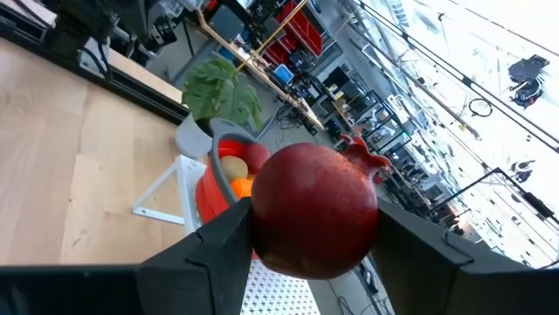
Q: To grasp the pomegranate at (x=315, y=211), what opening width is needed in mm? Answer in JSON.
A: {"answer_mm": 41}
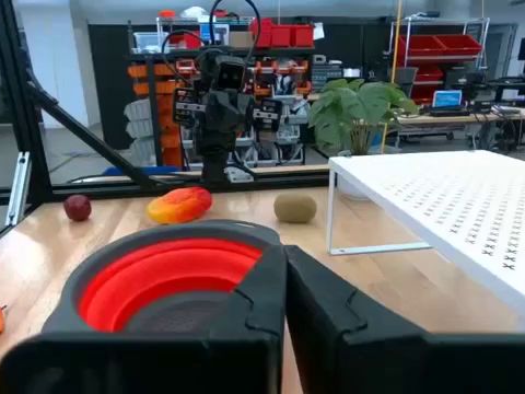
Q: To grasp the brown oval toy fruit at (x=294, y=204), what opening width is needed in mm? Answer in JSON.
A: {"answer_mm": 69}
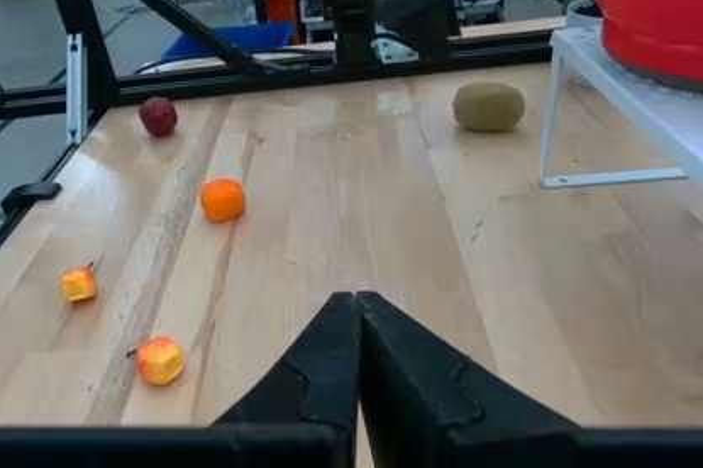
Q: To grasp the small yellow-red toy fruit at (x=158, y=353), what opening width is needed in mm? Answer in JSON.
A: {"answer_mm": 31}
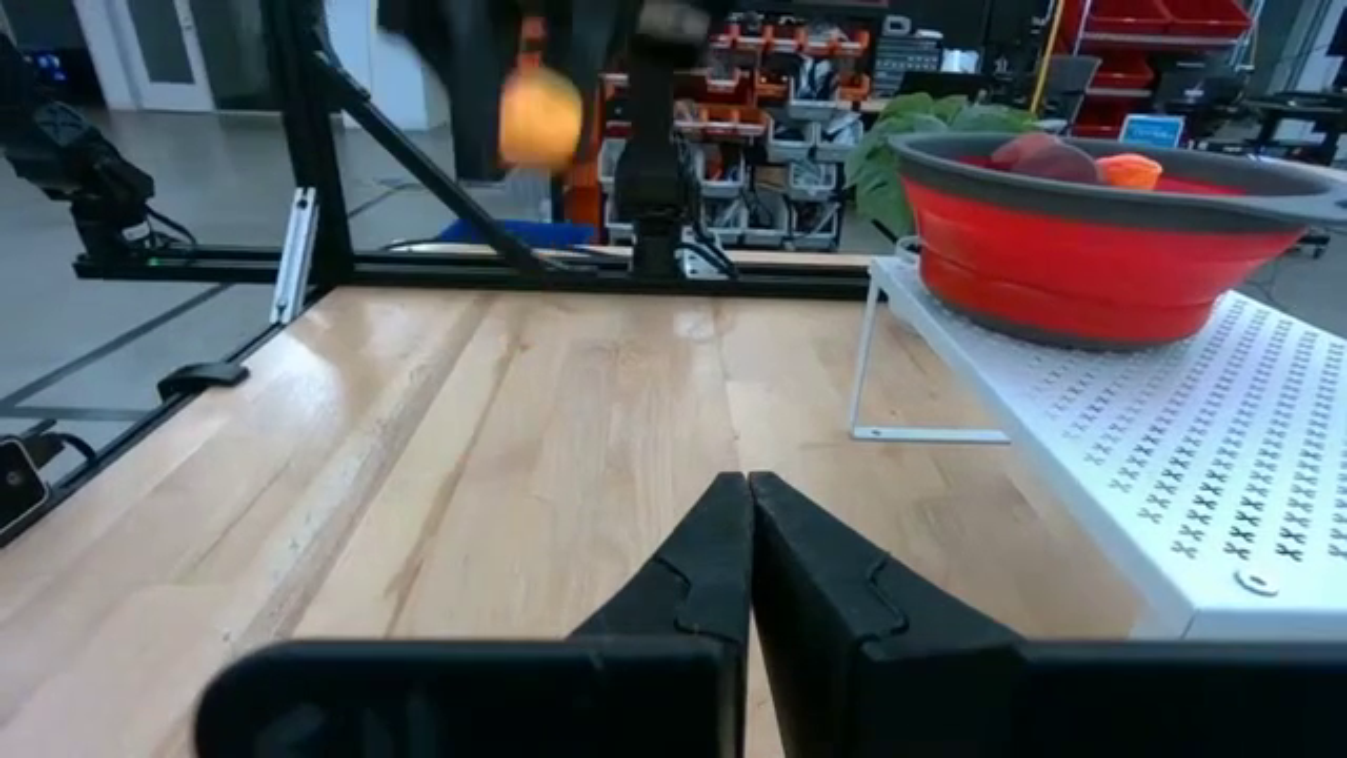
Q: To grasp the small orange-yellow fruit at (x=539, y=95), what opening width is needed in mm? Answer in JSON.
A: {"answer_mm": 30}
